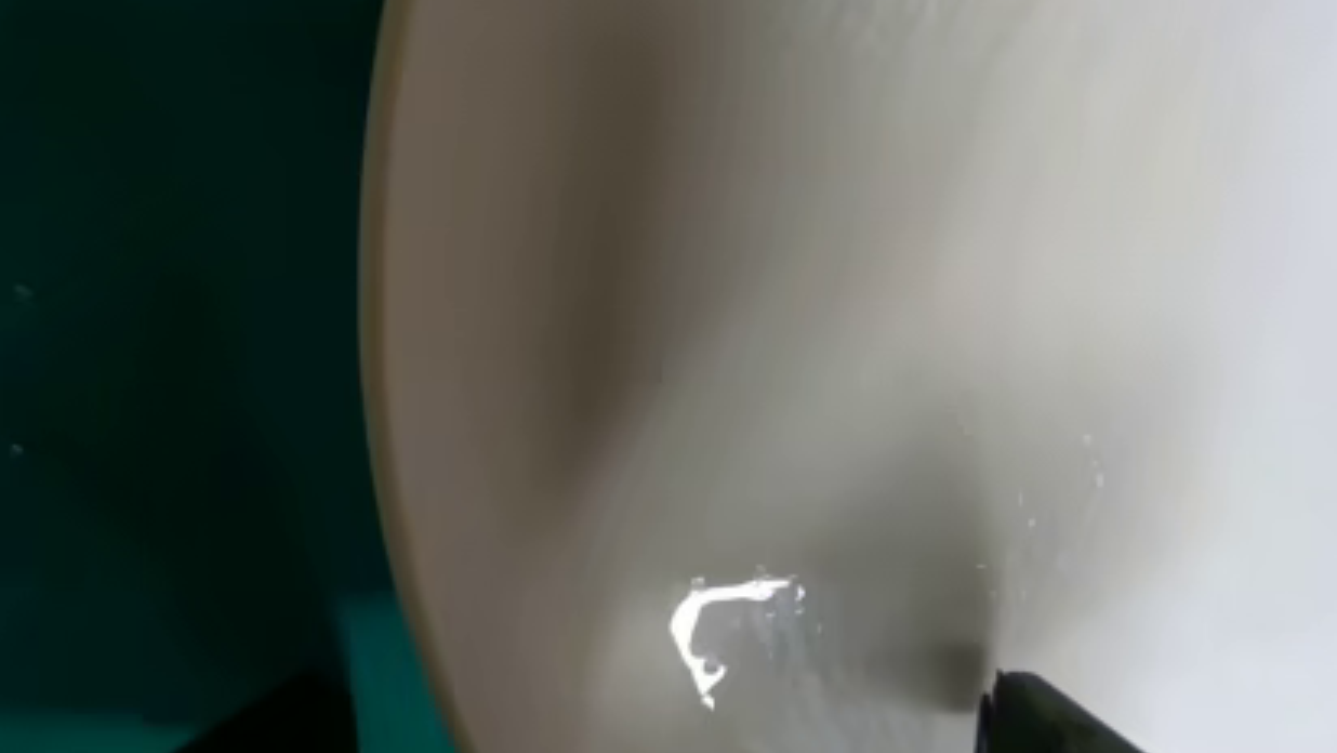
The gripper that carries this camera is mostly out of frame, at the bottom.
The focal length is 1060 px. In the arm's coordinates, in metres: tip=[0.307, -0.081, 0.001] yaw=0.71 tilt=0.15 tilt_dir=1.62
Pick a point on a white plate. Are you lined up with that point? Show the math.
White plate: pixel (1033, 193)
Spot straight below the gripper: (657, 705)
Error right in the image ~ 0.032 m
Error up in the image ~ 0.046 m
Image right, in the arm's axes = (cos(yaw), sin(yaw)) = (cos(0.71), sin(0.71)) = (0.758, 0.652)
Image up, in the arm's axes = (-sin(yaw), cos(yaw)) = (-0.652, 0.758)
Move = error right * image right + error up * image up = 0.032 * (0.758, 0.652) + 0.046 * (-0.652, 0.758) = (-0.006, 0.056) m
Goal = tip + move = (0.307, -0.081) + (-0.006, 0.056) = (0.301, -0.025) m
Length of the move = sqrt((-0.006)**2 + 0.056**2) = 0.056 m
Lined up (within 0.02 m)? 0.056 >= 0.02, so no
